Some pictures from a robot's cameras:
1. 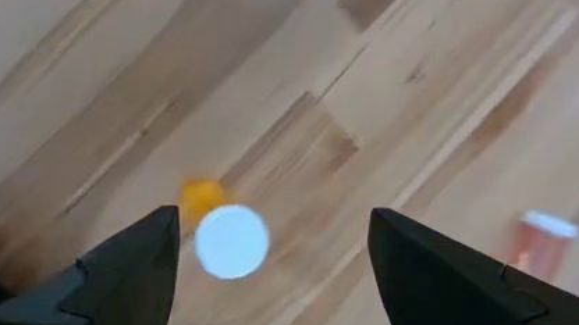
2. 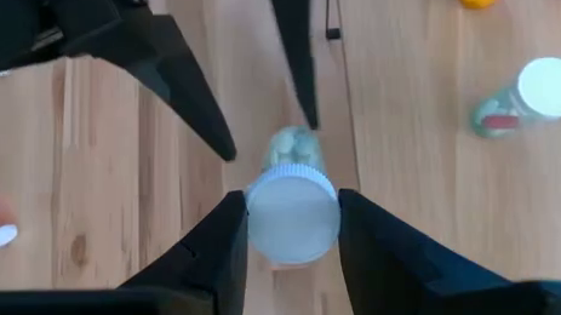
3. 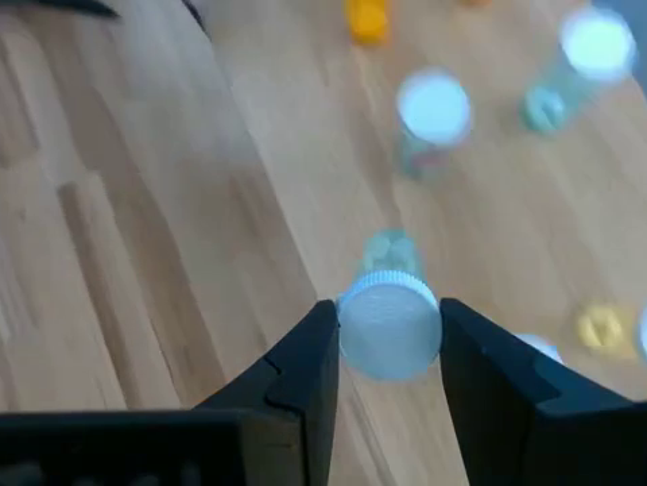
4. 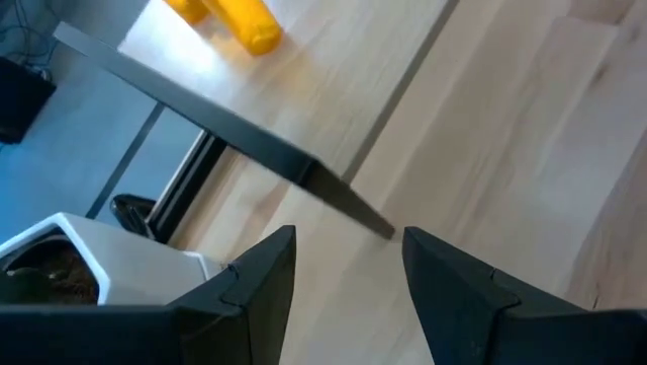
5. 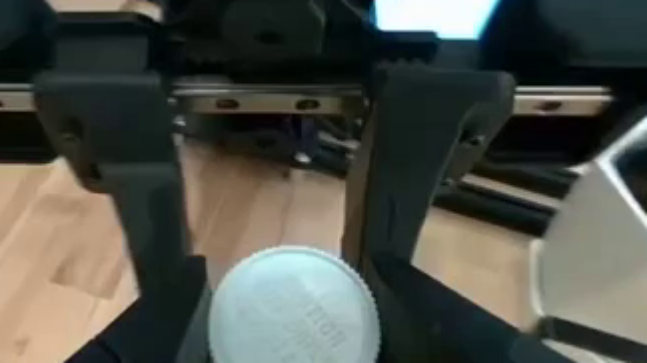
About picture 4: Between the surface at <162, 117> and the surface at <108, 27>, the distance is 31.0 inches.
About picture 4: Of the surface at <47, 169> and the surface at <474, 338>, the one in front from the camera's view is the surface at <474, 338>.
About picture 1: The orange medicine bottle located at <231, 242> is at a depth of 7.0 inches.
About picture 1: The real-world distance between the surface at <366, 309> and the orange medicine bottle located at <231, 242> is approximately 5.3 inches.
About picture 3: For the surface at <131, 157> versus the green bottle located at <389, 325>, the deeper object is the surface at <131, 157>.
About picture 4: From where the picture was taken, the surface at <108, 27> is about 77.2 inches away.
